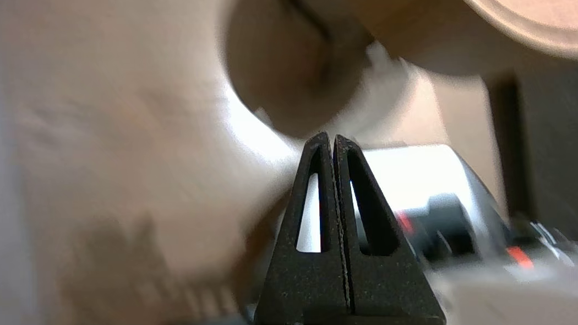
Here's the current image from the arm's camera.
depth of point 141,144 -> I'd estimate 82 cm.
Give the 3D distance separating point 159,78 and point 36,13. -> My estimate is 28 cm.
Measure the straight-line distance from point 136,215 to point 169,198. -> Best guess: 8 cm.
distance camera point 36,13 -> The camera is 78 cm from point 36,13.
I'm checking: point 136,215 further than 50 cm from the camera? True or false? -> True.
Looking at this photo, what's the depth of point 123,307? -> That's 79 cm.
